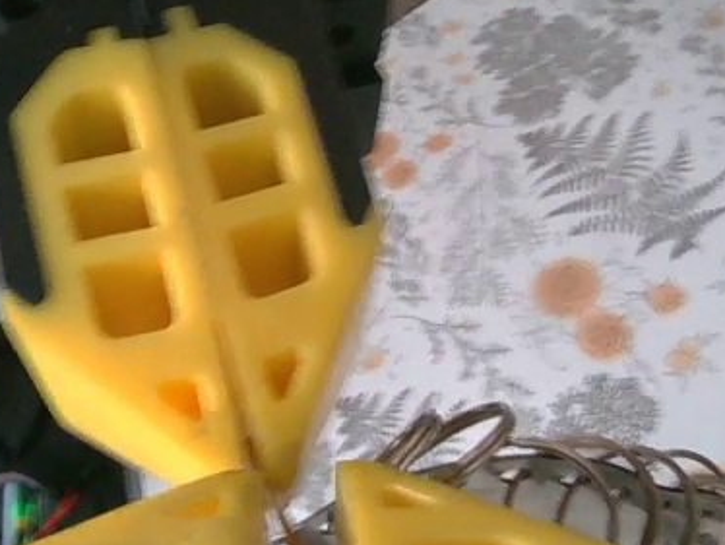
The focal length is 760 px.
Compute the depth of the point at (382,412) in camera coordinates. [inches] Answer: 19.2in.
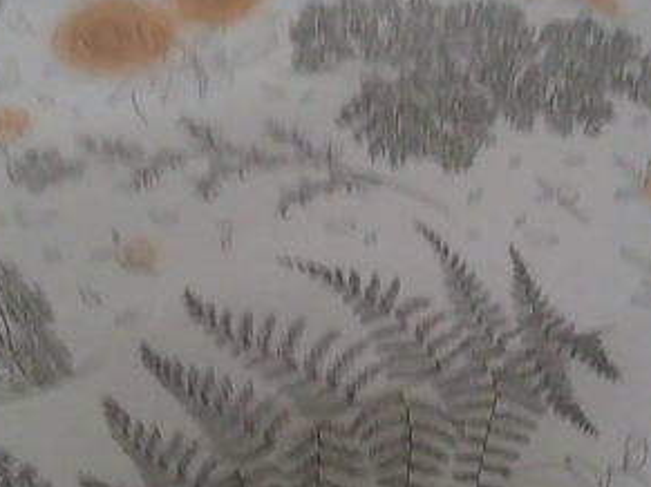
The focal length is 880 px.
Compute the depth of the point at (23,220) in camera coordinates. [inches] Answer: 9.8in.
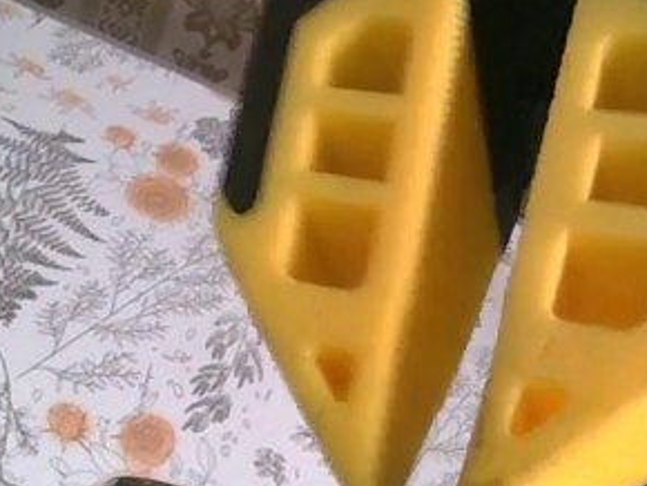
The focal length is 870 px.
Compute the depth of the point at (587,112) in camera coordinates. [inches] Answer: 3.7in.
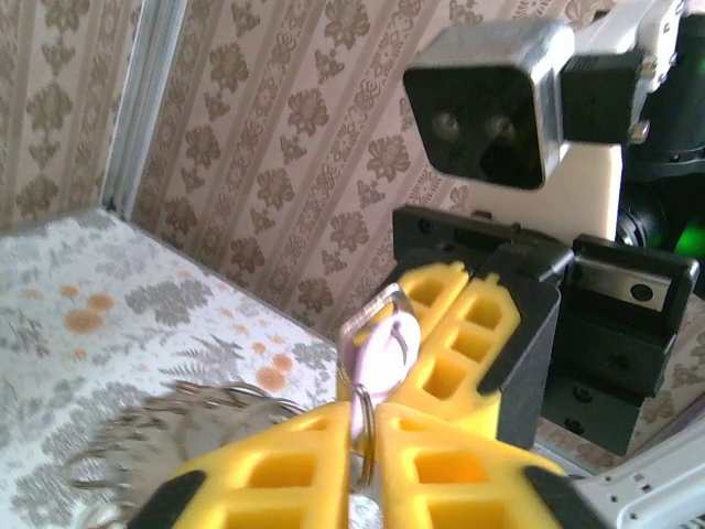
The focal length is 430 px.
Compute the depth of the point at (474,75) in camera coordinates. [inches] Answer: 4.4in.
